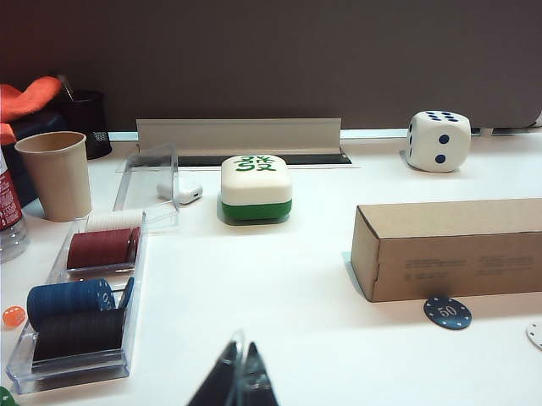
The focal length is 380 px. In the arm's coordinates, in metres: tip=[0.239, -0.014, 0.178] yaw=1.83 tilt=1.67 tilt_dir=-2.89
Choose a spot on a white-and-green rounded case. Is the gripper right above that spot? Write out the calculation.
White-and-green rounded case: at (256, 187)
Where the gripper would land: below the picture
Offset right in the picture ≈ -0.021 m
Offset up in the picture ≈ 0.342 m
Picture right, in the arm's axes = (cos(yaw), sin(yaw)) = (cos(1.83), sin(1.83)) = (-0.256, 0.967)
Picture up, in the arm's axes = (-sin(yaw), cos(yaw)) = (-0.967, -0.256)
Move = offset right × picture right + offset up × picture up = -0.021 × (-0.256, 0.967) + 0.342 × (-0.967, -0.256) = (-0.325, -0.108) m
Target = tip + move = (0.239, -0.014) + (-0.325, -0.108) = (-0.086, -0.122) m
Distance to move = √((-0.325)² + (-0.108)²) = 0.342 m
Lined up (within 0.02 m)? 0.342 ≥ 0.02, so no
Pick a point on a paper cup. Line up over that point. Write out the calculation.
Paper cup: at (56, 173)
Where the gripper would land: below the picture
Offset right in the picture ≈ -0.247 m
Offset up in the picture ≈ 0.342 m
Picture right, in the arm's axes = (cos(yaw), sin(yaw)) = (cos(1.83), sin(1.83)) = (-0.256, 0.967)
Picture up, in the arm's axes = (-sin(yaw), cos(yaw)) = (-0.967, -0.256)
Move = offset right × picture right + offset up × picture up = -0.247 × (-0.256, 0.967) + 0.342 × (-0.967, -0.256) = (-0.267, -0.326) m
Target = tip + move = (0.239, -0.014) + (-0.267, -0.326) = (-0.028, -0.340) m
Distance to move = √((-0.267)² + (-0.326)²) = 0.421 m
Lined up already (within 0.02 m)? 0.421 ≥ 0.02, so no
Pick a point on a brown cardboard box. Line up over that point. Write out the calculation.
Brown cardboard box: at (453, 248)
Where the gripper would land: below the picture
Offset right in the picture ≈ 0.155 m
Offset up in the picture ≈ 0.217 m
Picture right, in the arm's axes = (cos(yaw), sin(yaw)) = (cos(1.83), sin(1.83)) = (-0.256, 0.967)
Picture up, in the arm's axes = (-sin(yaw), cos(yaw)) = (-0.967, -0.256)
Move = offset right × picture right + offset up × picture up = 0.155 × (-0.256, 0.967) + 0.217 × (-0.967, -0.256) = (-0.250, 0.094) m
Target = tip + move = (0.239, -0.014) + (-0.250, 0.094) = (-0.011, 0.080) m
Distance to move = √((-0.250)² + 0.094²) = 0.267 m
Lined up already (within 0.02 m)? 0.267 ≥ 0.02, so no
